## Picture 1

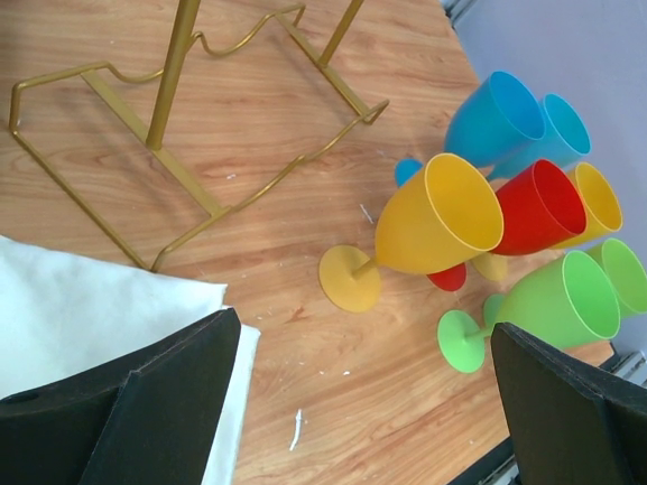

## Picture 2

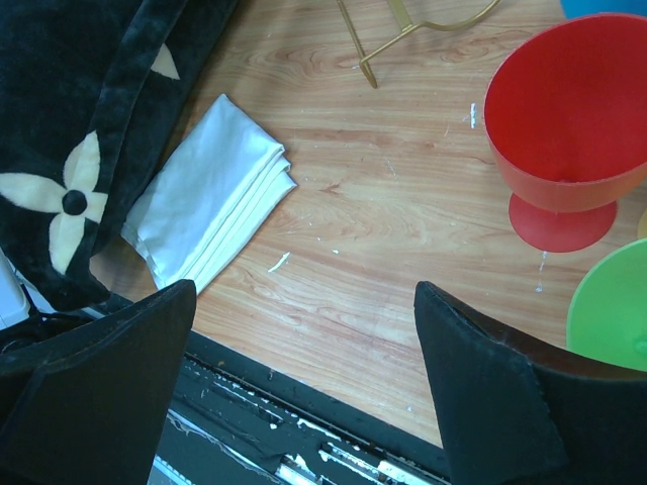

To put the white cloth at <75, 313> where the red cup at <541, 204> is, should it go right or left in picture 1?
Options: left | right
right

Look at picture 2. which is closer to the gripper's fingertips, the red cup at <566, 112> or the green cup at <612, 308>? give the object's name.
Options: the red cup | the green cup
the green cup

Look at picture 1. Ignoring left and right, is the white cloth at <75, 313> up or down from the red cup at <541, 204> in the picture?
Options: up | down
down

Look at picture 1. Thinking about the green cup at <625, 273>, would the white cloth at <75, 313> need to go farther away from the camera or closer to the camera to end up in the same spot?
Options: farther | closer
farther

